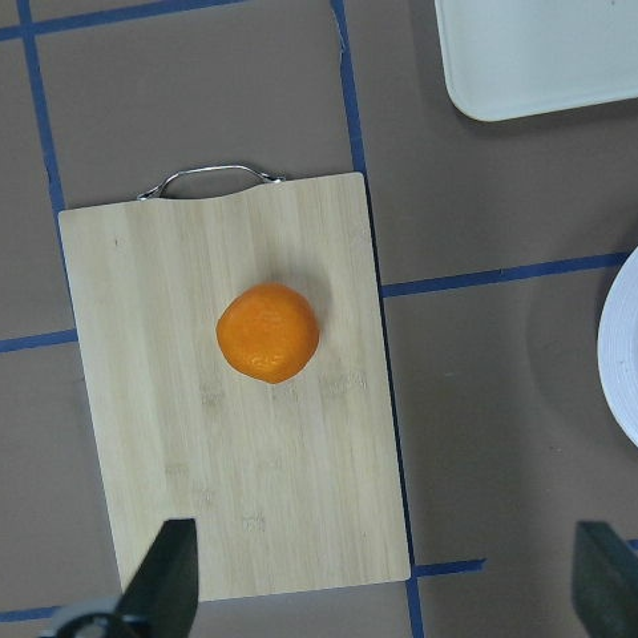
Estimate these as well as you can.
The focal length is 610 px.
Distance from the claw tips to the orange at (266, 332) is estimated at 27.9 centimetres.
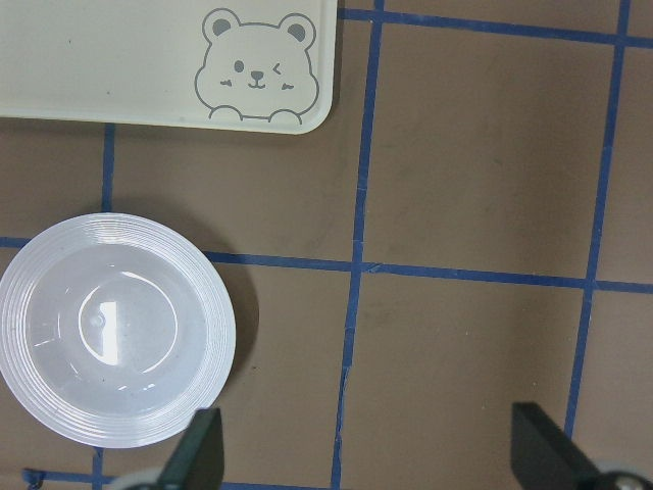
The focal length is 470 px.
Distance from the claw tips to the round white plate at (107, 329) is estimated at 38.3 centimetres.
